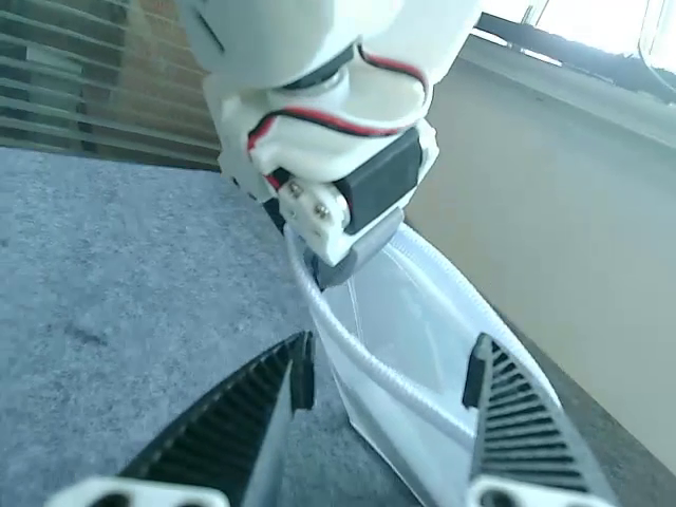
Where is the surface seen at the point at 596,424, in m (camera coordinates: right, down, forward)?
(0.241, 0.167, 0.467)

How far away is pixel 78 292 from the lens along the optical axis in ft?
1.184

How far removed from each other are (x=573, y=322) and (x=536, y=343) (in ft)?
0.175

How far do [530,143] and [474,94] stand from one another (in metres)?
0.122

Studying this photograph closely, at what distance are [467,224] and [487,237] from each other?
0.039 meters

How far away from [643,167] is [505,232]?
0.173 m

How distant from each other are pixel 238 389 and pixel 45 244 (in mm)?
371

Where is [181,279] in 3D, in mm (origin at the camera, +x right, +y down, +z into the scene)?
(-149, 23, 421)

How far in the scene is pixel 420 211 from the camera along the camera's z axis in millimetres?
722

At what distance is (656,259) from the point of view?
0.441 metres

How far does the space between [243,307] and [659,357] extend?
0.381 m

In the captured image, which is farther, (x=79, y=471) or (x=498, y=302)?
(x=498, y=302)

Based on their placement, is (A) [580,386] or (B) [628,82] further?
(A) [580,386]

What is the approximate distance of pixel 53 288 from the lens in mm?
354

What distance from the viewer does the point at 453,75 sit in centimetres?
67.0

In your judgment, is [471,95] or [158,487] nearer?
[158,487]

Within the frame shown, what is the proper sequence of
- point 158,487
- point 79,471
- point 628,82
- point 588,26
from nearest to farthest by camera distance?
point 158,487 → point 79,471 → point 628,82 → point 588,26

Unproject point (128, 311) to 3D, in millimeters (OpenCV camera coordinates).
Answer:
(-168, 43, 363)

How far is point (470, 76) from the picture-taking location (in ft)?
2.102

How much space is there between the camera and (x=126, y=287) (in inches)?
15.15

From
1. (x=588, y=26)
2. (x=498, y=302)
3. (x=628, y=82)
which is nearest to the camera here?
(x=628, y=82)

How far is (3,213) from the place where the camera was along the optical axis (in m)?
0.408

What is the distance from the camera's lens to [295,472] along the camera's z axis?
0.971 ft
